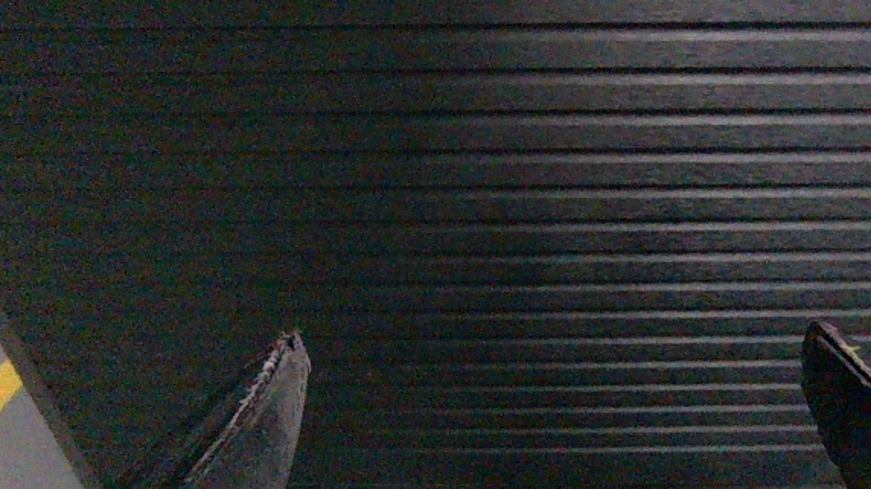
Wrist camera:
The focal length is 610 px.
### Measure how far the checkout seen at column 498, row 136 is from the gripper's fingertips.
9.3 inches

